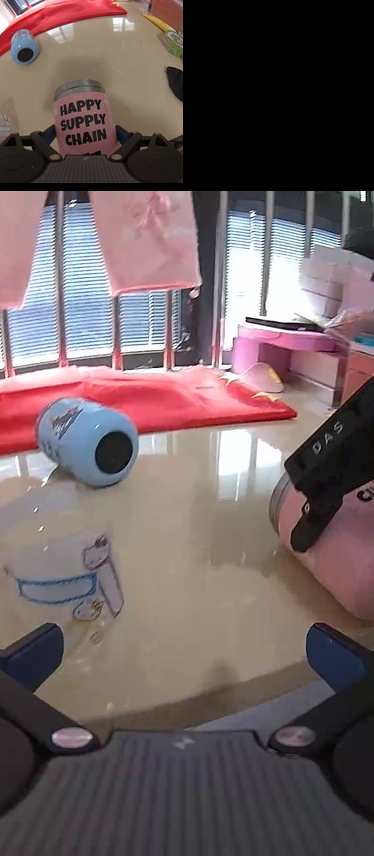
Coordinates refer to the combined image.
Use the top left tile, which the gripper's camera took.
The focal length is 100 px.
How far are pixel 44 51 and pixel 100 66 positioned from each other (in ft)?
0.598

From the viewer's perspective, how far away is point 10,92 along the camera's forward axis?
0.246 meters

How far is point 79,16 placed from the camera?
31.3cm

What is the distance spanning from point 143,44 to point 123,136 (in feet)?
0.799

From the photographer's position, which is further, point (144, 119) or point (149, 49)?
point (149, 49)

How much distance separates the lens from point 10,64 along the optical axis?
303mm

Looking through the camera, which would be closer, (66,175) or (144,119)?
(66,175)

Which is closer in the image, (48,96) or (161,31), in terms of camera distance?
(48,96)

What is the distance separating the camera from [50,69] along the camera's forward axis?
24.3cm

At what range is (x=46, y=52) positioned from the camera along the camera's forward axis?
274 millimetres

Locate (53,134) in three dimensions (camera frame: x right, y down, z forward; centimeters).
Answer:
(-4.5, 5.1, 11.2)

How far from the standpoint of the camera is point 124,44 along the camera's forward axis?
0.239m

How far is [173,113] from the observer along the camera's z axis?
16.1cm

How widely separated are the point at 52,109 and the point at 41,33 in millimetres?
317

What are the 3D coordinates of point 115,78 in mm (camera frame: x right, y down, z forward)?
(49, -28, 208)

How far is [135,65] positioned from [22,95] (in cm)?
28.6

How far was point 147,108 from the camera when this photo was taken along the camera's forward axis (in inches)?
6.91
